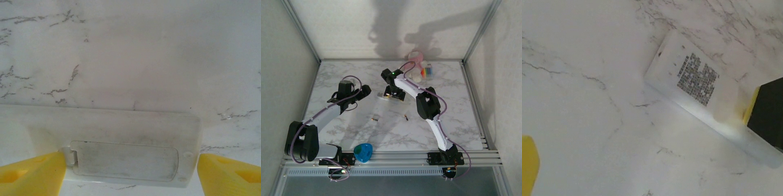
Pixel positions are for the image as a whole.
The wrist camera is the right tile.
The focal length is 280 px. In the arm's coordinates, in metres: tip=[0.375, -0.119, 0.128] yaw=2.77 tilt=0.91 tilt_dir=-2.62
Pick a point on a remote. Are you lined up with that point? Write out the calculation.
Remote: at (695, 80)
Where the gripper would land if lowered straight down: (568, 130)
Offset right in the picture ≈ 0.094 m
Offset up in the picture ≈ 0.039 m
Picture right, in the arm's axes = (cos(yaw), sin(yaw)) = (cos(2.77), sin(2.77)) = (-0.932, 0.363)
Picture up, in the arm's axes = (-sin(yaw), cos(yaw)) = (-0.363, -0.932)
Move = offset right × picture right + offset up × picture up = 0.094 × (-0.932, 0.363) + 0.039 × (-0.363, -0.932) = (-0.102, -0.002) m
Goal = tip + move = (0.375, -0.119) + (-0.102, -0.002) = (0.273, -0.121) m
Length of the move = √((-0.102)² + (-0.002)²) = 0.102 m
Lined up (within 0.02 m)? 0.102 ≥ 0.02, so no
